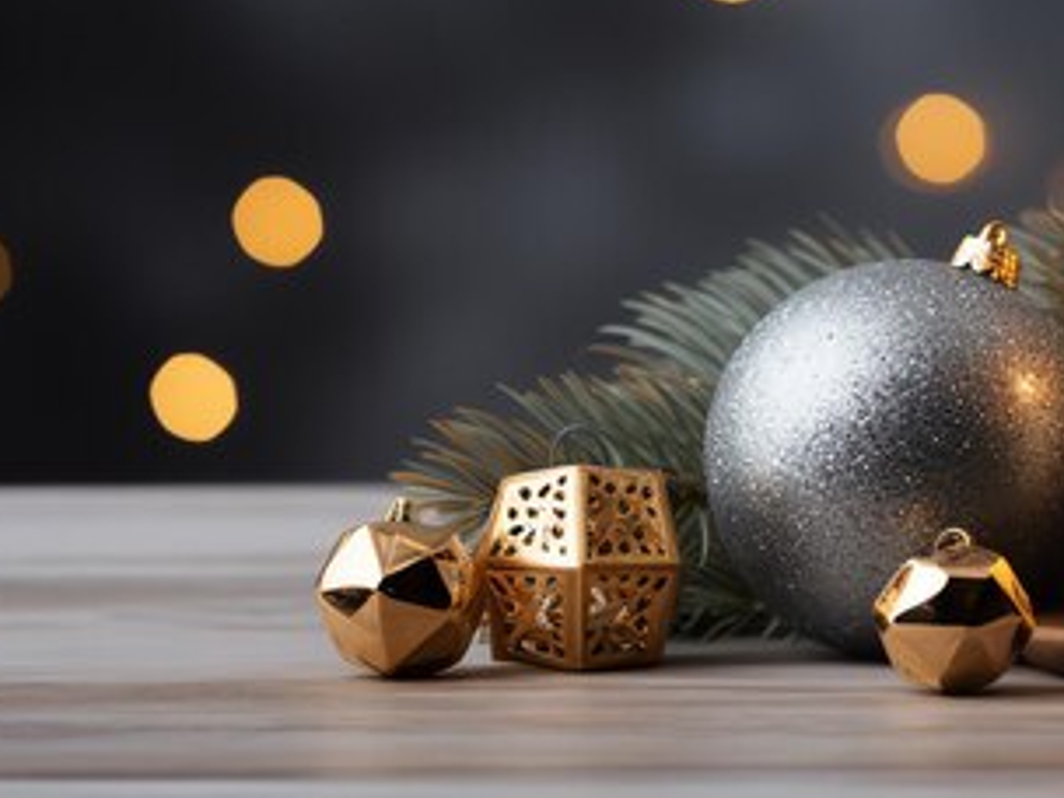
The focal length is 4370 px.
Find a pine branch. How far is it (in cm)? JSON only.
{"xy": [642, 411], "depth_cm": 110.6}
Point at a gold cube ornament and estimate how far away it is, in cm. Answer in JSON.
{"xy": [579, 568], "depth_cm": 98.6}
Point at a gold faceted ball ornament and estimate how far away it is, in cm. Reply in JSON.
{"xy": [400, 596], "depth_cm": 96.5}
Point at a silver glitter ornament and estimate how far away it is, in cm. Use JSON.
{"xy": [901, 439], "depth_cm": 98.5}
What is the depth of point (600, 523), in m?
0.989
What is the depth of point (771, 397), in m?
1.000
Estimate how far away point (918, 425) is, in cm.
98.5
